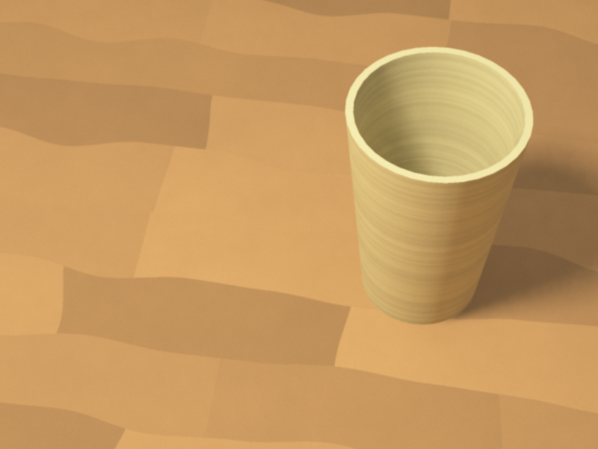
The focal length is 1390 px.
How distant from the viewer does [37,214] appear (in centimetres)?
65.4

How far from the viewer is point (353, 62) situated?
72.0 centimetres

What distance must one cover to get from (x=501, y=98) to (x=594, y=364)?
0.413 ft

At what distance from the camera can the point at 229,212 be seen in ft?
2.152

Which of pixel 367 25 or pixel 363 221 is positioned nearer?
pixel 363 221

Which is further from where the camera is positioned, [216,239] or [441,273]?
[216,239]

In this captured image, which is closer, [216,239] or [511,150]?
[511,150]

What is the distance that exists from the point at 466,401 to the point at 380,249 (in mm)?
75

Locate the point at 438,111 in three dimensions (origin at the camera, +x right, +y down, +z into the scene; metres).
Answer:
(0.059, -0.048, 0.592)

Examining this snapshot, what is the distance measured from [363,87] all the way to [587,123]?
0.581ft

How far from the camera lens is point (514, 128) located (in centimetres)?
56.2

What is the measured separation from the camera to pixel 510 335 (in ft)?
2.009

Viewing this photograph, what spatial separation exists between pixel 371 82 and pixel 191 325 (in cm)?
13.7

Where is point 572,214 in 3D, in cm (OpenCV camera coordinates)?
(12.9, -0.5, 65.7)

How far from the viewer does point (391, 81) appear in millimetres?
574

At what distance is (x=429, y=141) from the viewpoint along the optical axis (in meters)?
0.604

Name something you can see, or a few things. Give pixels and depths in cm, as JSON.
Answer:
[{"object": "cup", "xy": [436, 136], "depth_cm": 60.1}]

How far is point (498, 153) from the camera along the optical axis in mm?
582
